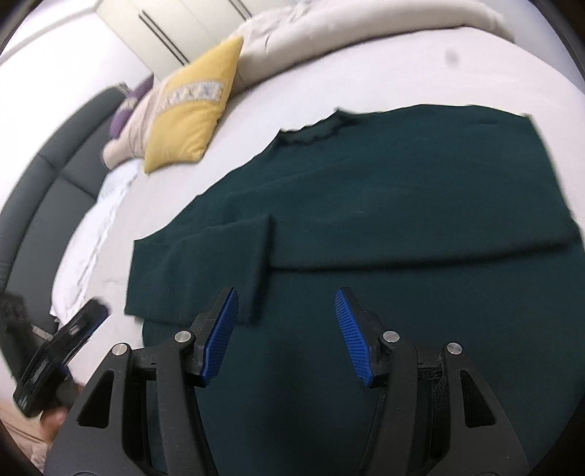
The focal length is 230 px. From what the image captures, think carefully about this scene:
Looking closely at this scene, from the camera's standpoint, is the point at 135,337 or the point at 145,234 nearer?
the point at 135,337

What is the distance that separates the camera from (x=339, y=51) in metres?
0.484

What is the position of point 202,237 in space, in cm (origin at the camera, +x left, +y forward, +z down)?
(9.1, 23.7, 0.1)

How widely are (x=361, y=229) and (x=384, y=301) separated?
61 millimetres

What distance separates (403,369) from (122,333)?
1.469 feet

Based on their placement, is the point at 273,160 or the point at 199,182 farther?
the point at 199,182

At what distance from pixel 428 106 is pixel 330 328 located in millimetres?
285

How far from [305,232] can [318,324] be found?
0.082 m

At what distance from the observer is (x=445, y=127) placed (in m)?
0.183

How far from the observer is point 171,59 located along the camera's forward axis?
1.541 m

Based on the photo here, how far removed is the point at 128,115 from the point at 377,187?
1.265 metres

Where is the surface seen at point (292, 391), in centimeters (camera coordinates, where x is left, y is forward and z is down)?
(-0.6, 13.9, 11.4)

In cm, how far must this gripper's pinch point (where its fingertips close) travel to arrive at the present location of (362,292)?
6.2

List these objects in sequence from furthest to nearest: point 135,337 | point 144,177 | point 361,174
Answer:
point 144,177, point 135,337, point 361,174

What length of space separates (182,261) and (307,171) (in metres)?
0.177

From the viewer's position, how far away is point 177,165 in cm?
59.1

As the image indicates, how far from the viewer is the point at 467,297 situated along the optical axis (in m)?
0.113

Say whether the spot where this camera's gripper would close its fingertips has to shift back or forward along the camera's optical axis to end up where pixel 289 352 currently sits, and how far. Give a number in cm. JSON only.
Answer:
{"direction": "forward", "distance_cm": 2.9}

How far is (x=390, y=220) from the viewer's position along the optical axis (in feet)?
0.546

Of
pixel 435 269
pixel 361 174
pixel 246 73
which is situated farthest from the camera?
pixel 246 73

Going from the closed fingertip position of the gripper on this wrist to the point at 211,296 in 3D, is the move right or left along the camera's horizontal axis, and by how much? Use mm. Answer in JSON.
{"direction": "left", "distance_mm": 74}

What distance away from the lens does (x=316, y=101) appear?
37.4cm

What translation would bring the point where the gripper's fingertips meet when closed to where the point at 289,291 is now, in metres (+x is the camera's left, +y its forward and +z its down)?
(-0.003, 0.058, 0.010)

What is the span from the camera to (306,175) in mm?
244

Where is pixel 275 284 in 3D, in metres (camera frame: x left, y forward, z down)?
(0.008, 0.196, 0.042)

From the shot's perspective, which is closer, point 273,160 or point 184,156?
point 273,160

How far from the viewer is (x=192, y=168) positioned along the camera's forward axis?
50.3cm
